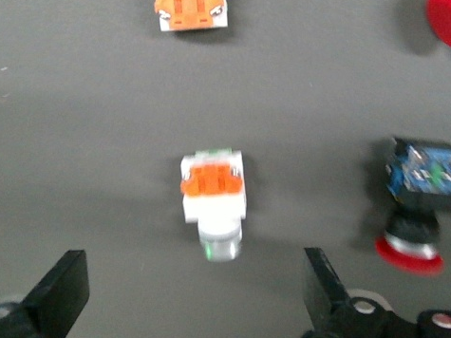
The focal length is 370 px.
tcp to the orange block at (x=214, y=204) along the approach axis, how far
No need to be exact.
2 in
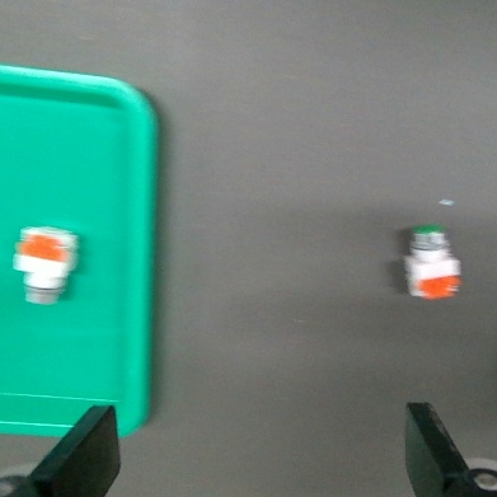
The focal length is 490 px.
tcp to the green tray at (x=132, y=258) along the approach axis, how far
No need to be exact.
10 in
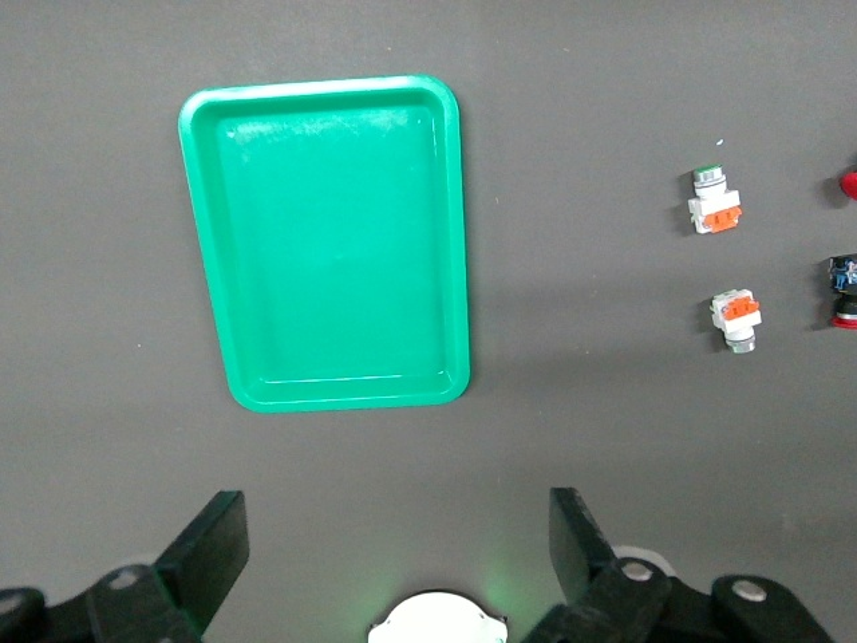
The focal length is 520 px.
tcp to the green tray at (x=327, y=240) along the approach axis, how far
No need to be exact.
15 in
